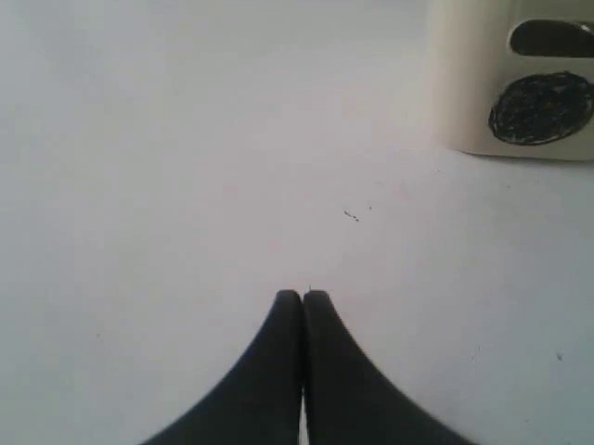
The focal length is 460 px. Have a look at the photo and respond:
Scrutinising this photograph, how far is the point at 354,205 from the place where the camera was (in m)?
0.34

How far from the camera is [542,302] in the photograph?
0.894ft

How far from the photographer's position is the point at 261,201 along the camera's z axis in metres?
0.35

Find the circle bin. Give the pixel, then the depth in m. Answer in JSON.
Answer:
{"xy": [519, 83], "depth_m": 0.317}

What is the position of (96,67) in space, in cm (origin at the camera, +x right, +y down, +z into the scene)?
(-23.3, -15.7, 53.6)

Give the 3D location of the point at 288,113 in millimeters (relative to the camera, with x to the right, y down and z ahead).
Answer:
(-8, -85, 439)

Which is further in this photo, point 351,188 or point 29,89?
point 29,89

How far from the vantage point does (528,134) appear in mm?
346

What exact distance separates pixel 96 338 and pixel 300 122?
25.2 centimetres

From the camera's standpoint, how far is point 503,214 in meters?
0.33

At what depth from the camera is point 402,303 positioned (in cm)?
27.6

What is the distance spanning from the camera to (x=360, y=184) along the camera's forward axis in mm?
358

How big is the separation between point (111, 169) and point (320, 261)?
20.3 cm

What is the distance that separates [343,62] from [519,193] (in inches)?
9.86

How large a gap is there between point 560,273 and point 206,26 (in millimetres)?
507

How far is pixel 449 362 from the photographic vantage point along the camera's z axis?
0.25 metres

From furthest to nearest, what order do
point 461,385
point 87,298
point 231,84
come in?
1. point 231,84
2. point 87,298
3. point 461,385

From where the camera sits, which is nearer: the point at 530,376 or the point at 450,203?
the point at 530,376
